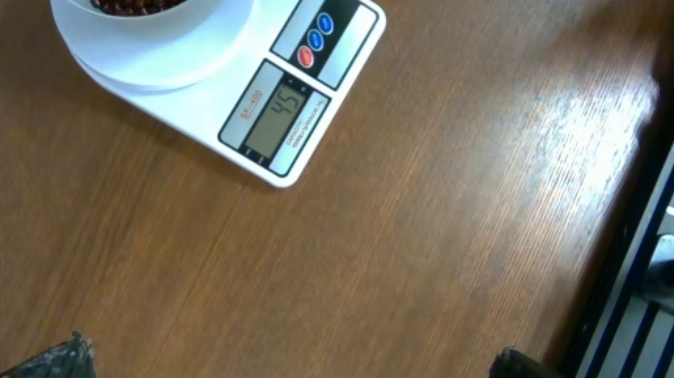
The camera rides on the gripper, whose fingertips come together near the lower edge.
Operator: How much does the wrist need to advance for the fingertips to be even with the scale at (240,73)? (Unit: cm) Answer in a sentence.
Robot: Projected onto the approach axis, the distance from the fingertips to the scale at (240,73) comes to 24.1cm.
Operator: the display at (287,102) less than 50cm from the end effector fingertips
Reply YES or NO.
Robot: YES.
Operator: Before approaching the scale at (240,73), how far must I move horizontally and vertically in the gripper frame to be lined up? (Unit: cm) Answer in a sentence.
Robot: The sideways and vertical offset from the gripper's axis to the scale at (240,73) is 4.0cm left and 3.3cm up.
